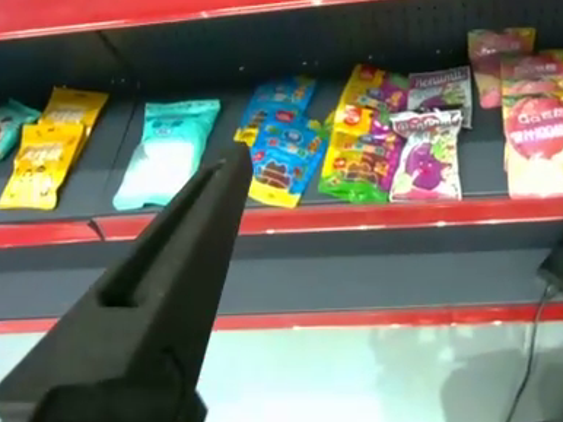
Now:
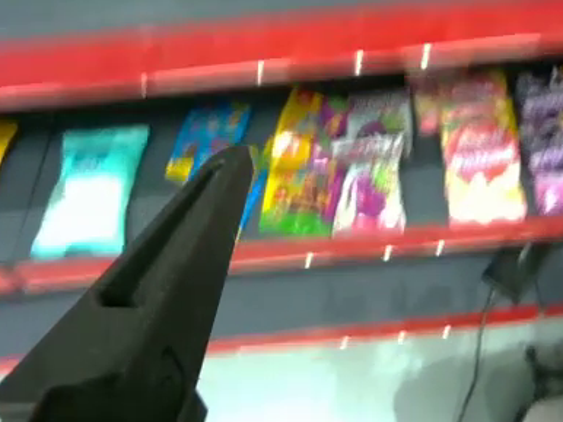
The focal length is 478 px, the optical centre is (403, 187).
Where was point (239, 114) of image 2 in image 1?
[304, 88]
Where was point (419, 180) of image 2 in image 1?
[478, 153]
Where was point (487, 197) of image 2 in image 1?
[548, 172]
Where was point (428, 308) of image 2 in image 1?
[482, 297]
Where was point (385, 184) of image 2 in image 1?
[443, 156]
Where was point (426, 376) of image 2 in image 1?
[476, 367]
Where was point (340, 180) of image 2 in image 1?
[398, 150]
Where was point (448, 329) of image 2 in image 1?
[502, 320]
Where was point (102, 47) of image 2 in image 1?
out of view
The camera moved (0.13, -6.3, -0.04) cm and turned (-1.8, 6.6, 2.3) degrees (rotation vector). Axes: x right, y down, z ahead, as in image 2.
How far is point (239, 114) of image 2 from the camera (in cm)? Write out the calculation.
In image 1: (304, 88)
Lens distortion: small
Without the rotation = (304, 88) rotated by (1.8, -6.6, -2.3) degrees = (240, 74)
Parallax in y = 74 - 114 = -40 px
Pixels from centre = 74 - 187 = -113 px
Depth = (focal length × move down - pixels from centre × move ahead) / parallax = (478 × (-6.3) - (-113) × (-0.04)) / (-40) = (-3011.4 - 4.52) / (-40) = -3015.92 / (-40) = 75.4 cm
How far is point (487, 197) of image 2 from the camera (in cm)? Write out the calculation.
In image 1: (548, 172)
Lens distortion: small
Without the rotation = (548, 172) rotated by (1.8, -6.6, -2.3) degrees = (489, 153)
Parallax in y = 153 - 197 = -44 px
Pixels from centre = 153 - 187 = -34 px
Depth = (focal length × move down - pixels from centre × move ahead) / parallax = (478 × (-6.3) - (-34) × (-0.04)) / (-44) = (-3011.4 - 1.36) / (-44) = -3012.76 / (-44) = 68.5 cm
